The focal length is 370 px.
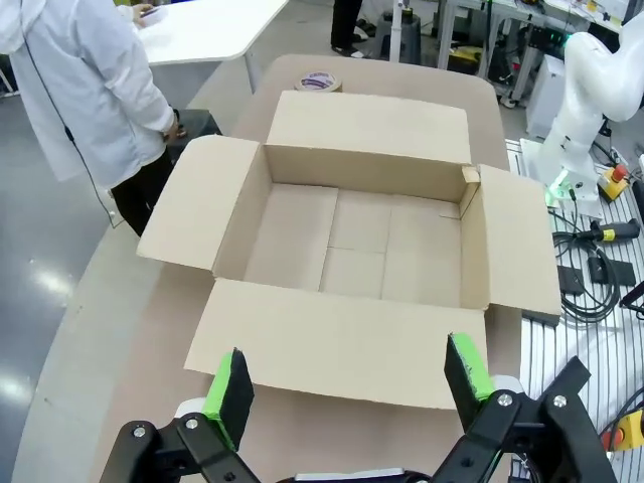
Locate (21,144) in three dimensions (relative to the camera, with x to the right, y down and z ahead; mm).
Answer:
(-2614, -885, 2331)

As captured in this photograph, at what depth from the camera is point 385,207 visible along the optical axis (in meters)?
0.63

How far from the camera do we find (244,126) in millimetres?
766

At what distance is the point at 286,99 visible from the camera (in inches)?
24.90

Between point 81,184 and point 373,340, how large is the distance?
2288 millimetres

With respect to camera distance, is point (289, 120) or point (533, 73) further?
point (533, 73)

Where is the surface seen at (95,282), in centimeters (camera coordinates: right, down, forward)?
(-113.2, 18.5, 159.0)

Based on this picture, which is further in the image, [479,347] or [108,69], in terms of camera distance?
[108,69]

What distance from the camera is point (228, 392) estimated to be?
0.12 metres

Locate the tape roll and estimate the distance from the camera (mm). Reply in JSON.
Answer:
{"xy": [320, 82], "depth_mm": 807}

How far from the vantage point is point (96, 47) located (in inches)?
26.82

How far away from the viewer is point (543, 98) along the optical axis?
5.760 ft

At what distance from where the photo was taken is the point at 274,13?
113.9 centimetres

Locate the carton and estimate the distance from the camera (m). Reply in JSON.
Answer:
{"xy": [347, 236], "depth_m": 0.601}

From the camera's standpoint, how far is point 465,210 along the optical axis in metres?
0.58

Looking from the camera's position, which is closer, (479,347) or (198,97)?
(479,347)

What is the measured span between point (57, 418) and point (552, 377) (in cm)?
185.3

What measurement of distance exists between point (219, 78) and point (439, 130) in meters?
2.25

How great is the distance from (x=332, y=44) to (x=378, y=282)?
2.55 m
